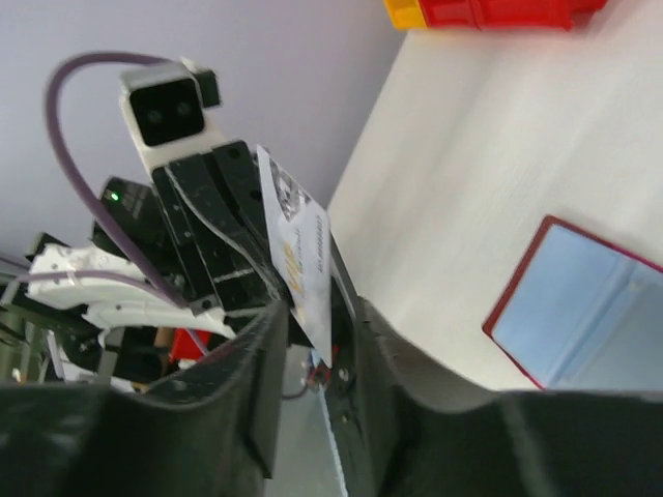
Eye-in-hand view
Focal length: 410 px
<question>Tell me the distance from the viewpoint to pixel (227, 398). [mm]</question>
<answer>66 millimetres from the camera.</answer>
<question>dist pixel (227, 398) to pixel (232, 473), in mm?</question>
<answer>It comes to 11 millimetres.</answer>
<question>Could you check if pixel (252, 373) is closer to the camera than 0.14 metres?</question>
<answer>Yes.</answer>
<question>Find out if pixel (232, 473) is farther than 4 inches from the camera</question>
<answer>No.</answer>
